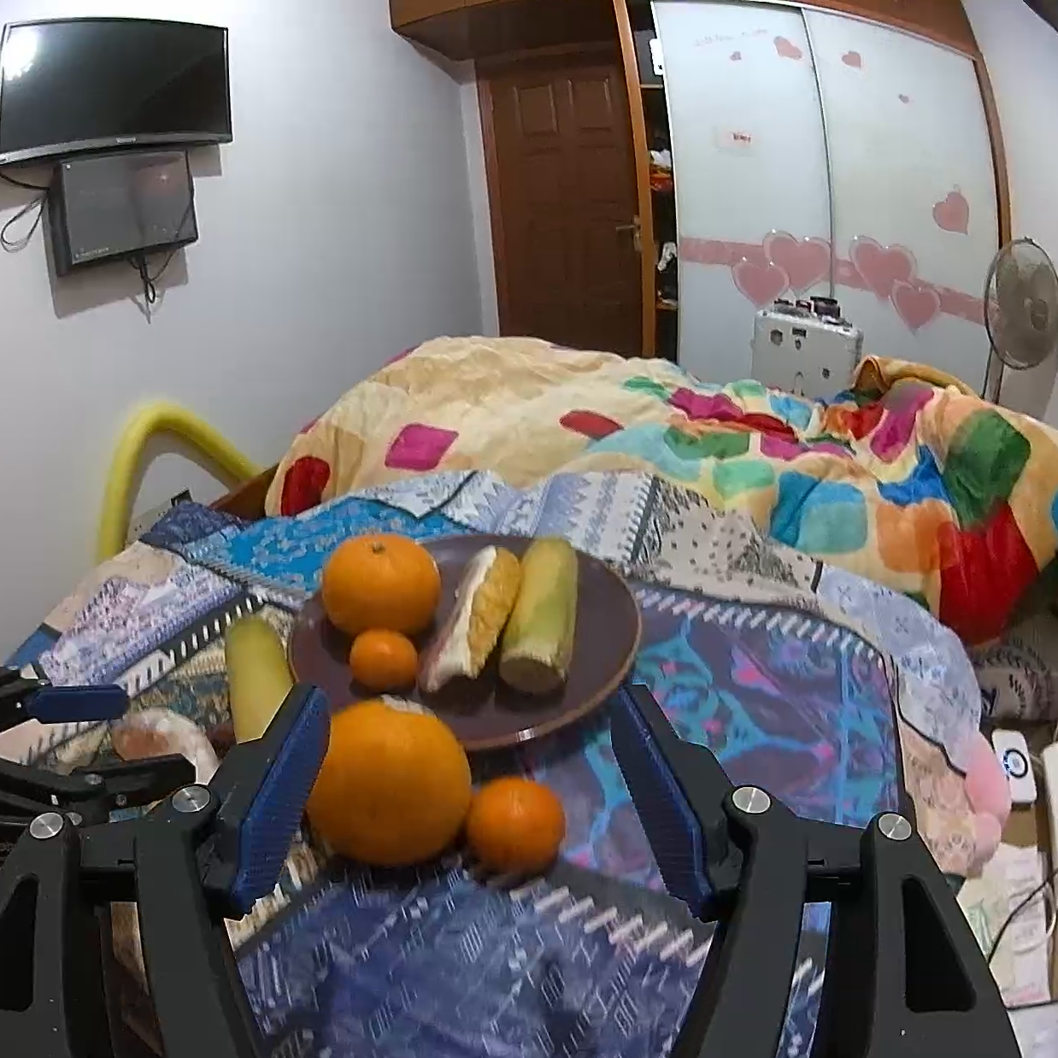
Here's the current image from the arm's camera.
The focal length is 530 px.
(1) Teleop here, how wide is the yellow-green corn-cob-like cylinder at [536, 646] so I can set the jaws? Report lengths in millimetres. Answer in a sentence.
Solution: From the image, the width of the yellow-green corn-cob-like cylinder at [536, 646] is estimated at 31 mm.
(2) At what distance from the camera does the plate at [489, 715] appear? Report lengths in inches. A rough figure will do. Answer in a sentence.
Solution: The camera is separated from the plate at [489, 715] by 10 in.
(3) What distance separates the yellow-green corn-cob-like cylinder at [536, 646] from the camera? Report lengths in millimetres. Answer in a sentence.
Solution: The range from the camera to the yellow-green corn-cob-like cylinder at [536, 646] is 234 mm.
